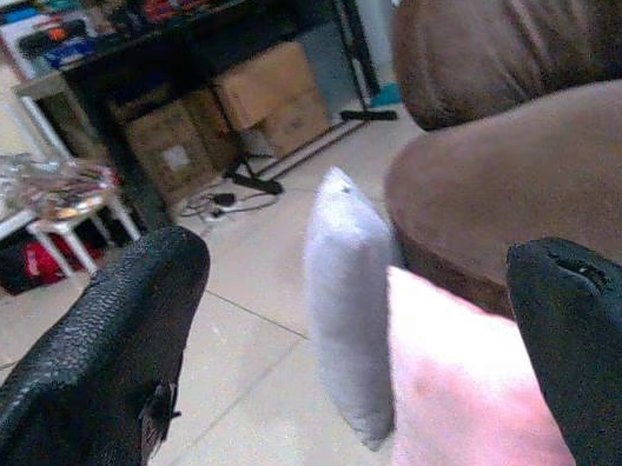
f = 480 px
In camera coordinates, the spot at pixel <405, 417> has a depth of 59 centimetres.
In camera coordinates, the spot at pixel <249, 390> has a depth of 102 centimetres.
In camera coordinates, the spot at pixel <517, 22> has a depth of 78 centimetres.
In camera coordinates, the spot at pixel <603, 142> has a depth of 55 centimetres.
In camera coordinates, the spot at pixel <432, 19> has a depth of 77 centimetres.
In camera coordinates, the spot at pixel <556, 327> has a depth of 8 centimetres.
